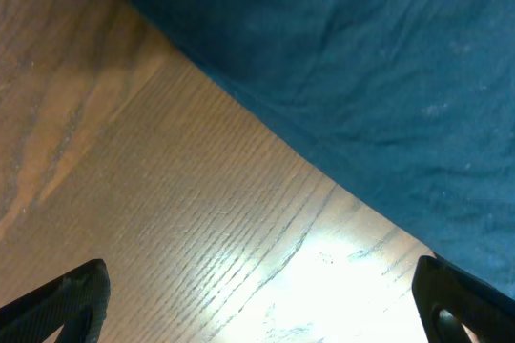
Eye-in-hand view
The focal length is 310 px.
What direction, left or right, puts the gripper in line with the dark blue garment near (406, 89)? Right.
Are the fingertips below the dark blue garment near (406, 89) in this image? Yes.
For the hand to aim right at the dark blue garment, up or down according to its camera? Up.
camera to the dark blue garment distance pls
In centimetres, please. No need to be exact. 21 cm.
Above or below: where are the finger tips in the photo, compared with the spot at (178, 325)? Above.
